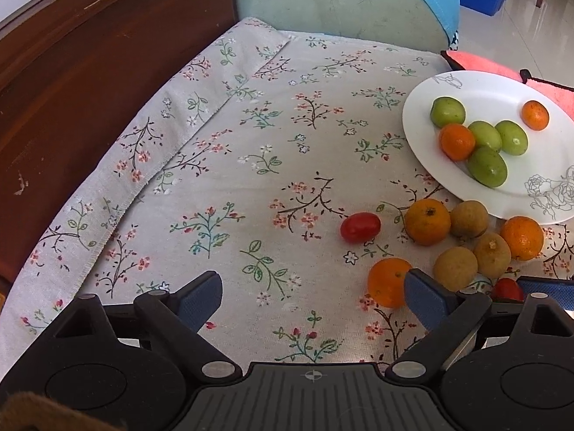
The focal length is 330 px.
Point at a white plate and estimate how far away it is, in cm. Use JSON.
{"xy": [550, 183], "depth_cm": 23.6}
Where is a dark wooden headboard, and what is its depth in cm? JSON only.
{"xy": [58, 83], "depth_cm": 17.6}
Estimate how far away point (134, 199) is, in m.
0.253
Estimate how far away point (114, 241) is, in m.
0.227
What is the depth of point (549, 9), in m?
1.673
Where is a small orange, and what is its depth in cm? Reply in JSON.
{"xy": [385, 277], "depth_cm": 18.0}
